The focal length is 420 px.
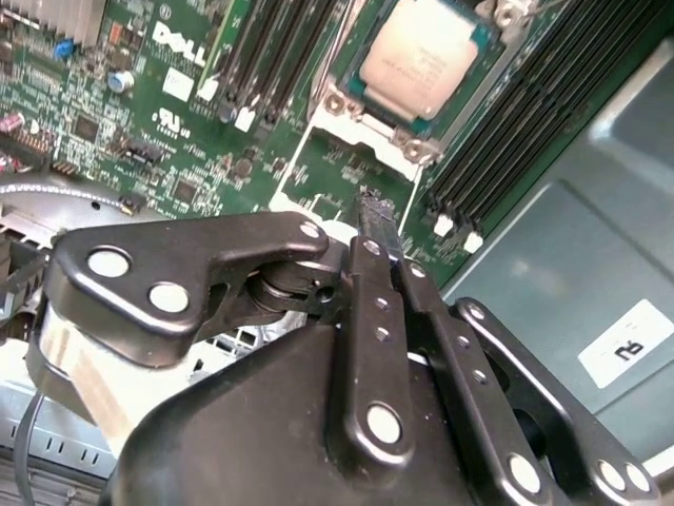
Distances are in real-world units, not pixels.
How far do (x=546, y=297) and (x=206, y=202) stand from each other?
18.2 centimetres

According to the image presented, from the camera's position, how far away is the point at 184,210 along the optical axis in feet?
0.79

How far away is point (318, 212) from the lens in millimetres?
239

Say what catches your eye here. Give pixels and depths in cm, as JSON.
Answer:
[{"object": "cpu", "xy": [427, 59], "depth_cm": 18.8}]

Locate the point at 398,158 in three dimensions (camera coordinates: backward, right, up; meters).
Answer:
(-0.210, 0.032, 0.046)

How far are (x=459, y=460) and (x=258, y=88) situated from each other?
0.597 ft

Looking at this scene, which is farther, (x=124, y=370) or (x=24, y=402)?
(x=24, y=402)

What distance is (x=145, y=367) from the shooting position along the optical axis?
0.226 ft

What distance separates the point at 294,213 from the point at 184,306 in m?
0.06

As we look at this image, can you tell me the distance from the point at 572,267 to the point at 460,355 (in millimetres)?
115

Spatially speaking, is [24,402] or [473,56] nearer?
[473,56]

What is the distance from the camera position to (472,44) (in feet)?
0.60

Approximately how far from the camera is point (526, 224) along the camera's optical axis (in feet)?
0.72

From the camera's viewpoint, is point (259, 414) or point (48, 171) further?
point (48, 171)

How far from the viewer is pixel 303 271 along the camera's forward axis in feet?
0.35

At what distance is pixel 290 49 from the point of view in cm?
19.2

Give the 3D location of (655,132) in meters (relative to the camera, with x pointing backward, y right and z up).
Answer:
(-0.176, 0.137, 0.051)

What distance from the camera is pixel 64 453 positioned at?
9.11 inches
